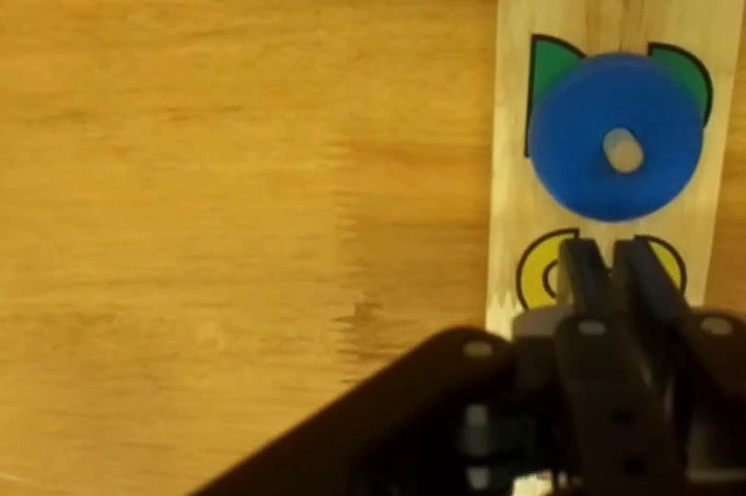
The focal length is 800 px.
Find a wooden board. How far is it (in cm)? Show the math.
Pixel: (560, 2)
Edges: (495, 68), (733, 78)
Size in pixels = √((733 - 495)² + (78 - 68)²) = 238 px
Physical size ≈ 5.7 cm
Distance = focal length · physical size / size in pixels = 800 · 5.7 / 238 = 19.2 cm
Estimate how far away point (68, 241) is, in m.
0.211
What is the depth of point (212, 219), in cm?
20.8
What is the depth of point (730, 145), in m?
0.198
